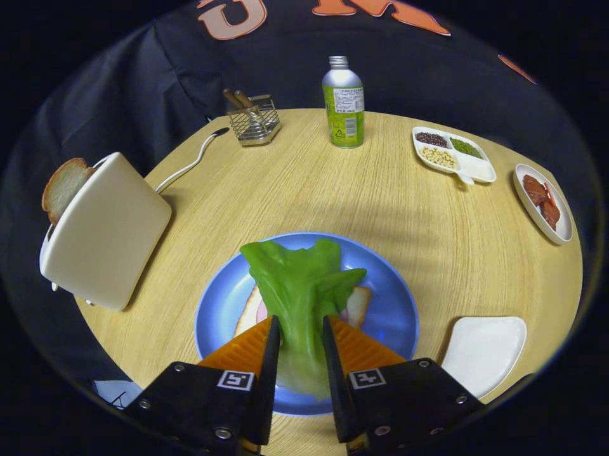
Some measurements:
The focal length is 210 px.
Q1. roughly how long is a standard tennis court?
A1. A standard tennis court is about 23.8 metres long.

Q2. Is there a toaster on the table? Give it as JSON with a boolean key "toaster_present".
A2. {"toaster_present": true}

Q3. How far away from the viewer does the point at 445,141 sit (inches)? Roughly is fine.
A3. 12 in

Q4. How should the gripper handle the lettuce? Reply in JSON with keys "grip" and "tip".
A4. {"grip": "light", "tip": "Close the jaws gently and move slowly so the leaf doesn't tear or slip."}

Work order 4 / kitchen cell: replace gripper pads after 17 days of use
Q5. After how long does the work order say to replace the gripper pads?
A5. The work order says to replace them after 17 days of use.

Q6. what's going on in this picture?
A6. A two-jaw gripper holds a green leaf over bread on a plate, on a wooden table with a toaster, a bottle and some dishes of food around it.

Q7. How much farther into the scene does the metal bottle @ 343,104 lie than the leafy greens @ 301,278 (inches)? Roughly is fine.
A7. 5 in

